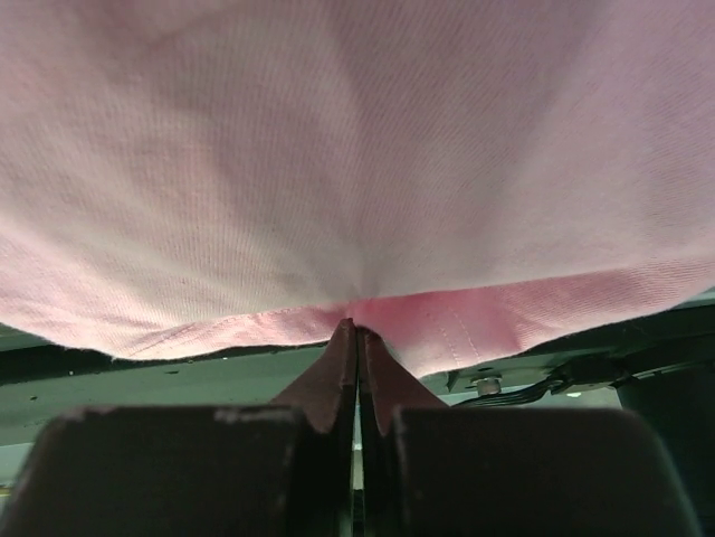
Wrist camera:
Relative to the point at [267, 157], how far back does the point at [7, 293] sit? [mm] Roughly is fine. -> Approximately 26 mm.
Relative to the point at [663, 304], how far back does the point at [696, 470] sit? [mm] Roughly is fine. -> Approximately 38 mm.
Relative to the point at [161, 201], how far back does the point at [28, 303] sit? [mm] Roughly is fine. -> Approximately 27 mm.
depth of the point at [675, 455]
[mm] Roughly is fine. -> Approximately 159 mm.
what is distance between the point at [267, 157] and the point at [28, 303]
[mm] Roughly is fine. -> Approximately 71 mm.
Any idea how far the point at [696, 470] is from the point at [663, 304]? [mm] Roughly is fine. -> Approximately 81 mm.
